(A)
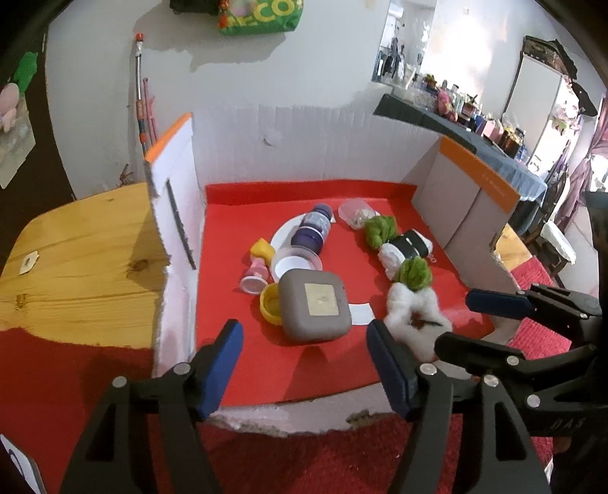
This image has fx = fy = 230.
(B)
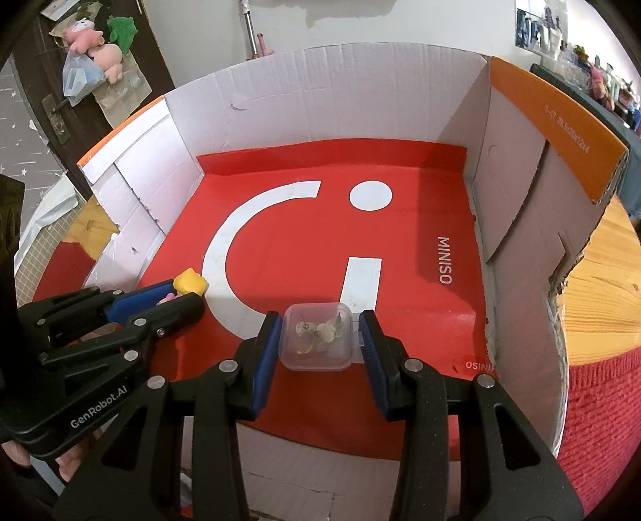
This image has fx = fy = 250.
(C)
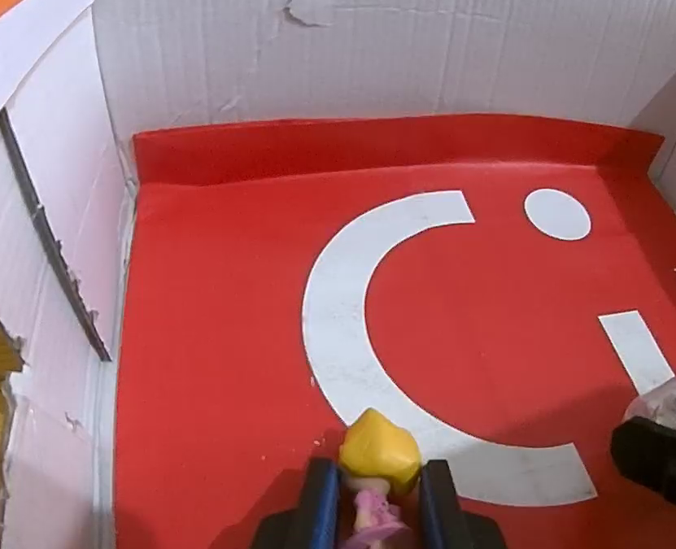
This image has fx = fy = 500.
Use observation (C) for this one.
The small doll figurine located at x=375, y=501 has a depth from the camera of 10.4 cm.
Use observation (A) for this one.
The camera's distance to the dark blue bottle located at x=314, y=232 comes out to 19.2 cm.
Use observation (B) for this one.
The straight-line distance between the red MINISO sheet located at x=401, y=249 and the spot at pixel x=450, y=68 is 13.2 cm.
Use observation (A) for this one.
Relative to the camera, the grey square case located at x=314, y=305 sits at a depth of 14.4 cm.
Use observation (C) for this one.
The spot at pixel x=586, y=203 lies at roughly 21.6 cm from the camera.
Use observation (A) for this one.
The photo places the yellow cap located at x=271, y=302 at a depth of 16.5 cm.
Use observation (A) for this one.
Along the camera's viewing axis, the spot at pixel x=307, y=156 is 21.9 cm out.
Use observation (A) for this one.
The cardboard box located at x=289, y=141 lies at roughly 20.2 cm from the camera.
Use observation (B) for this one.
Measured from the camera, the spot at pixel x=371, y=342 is 8.9 cm away.
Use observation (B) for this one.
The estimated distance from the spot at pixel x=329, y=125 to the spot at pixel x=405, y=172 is 7.2 cm.
